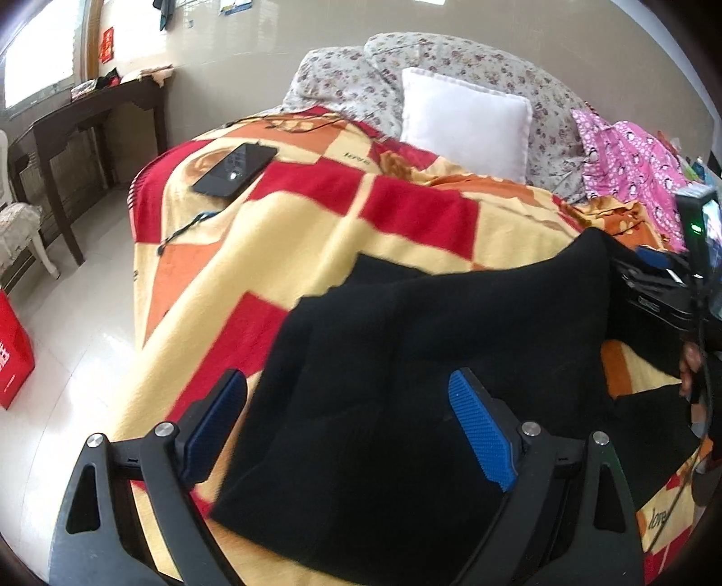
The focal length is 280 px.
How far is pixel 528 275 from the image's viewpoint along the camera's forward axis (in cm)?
14.5

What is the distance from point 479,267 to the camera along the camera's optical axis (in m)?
0.236

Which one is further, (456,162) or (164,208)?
(456,162)

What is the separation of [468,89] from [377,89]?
0.285m

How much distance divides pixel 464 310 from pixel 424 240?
11.7 cm

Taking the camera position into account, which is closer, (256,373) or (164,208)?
(256,373)

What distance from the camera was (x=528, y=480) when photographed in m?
0.047

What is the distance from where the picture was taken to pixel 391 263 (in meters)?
0.226

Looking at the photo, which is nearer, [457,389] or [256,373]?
[457,389]

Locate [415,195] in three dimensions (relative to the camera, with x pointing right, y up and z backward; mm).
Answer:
(68, 97, -255)

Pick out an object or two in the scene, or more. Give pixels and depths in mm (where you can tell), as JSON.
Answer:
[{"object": "black pants", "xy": [406, 360]}, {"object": "checked blanket", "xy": [315, 216], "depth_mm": 240}]

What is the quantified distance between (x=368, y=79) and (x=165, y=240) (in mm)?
763

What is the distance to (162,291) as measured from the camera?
356 millimetres

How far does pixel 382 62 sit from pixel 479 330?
928mm

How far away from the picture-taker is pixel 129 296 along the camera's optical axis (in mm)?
866

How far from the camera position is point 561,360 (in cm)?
12.5

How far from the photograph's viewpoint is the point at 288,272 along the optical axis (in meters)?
0.214

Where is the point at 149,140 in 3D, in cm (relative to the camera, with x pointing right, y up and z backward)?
(-122.3, 95.7, -119.8)
